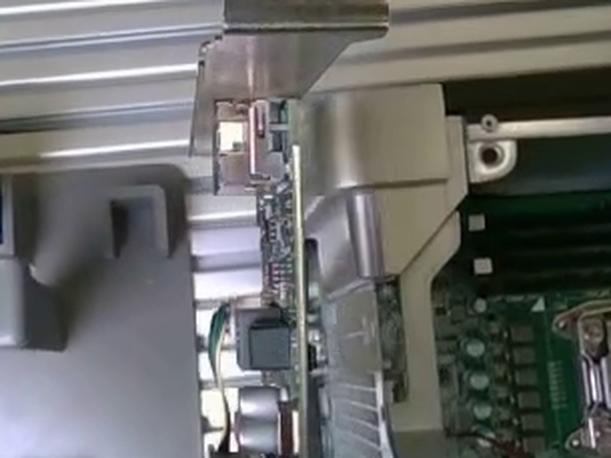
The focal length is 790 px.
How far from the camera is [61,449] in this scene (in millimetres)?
362

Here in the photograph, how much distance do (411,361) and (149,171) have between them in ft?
0.650

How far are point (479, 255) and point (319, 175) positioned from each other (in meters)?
0.157

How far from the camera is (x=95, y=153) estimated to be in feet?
1.296

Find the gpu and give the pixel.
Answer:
(291,283)

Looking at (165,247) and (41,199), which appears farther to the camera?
(41,199)

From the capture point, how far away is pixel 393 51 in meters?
0.427

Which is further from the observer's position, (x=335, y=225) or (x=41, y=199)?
(x=41, y=199)

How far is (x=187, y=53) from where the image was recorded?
410 mm

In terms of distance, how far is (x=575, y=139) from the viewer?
0.256m

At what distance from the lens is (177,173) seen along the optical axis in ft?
1.296

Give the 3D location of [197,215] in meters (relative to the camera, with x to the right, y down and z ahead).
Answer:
(-0.055, -0.007, 0.394)

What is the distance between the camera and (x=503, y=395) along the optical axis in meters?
0.383

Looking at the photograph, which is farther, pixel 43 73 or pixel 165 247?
pixel 43 73

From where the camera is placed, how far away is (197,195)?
0.395m

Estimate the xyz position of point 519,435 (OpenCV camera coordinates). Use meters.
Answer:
(0.099, 0.097, 0.380)

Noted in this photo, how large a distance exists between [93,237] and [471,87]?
21.1cm

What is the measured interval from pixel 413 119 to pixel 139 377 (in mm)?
203
